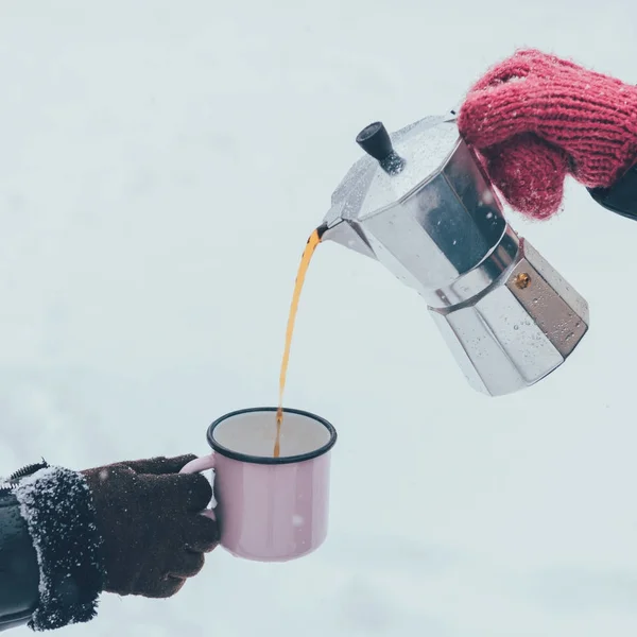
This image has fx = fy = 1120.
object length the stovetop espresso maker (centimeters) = 18.3
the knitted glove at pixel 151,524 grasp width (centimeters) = 9.0
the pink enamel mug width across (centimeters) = 9.4
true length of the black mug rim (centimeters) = 8.4
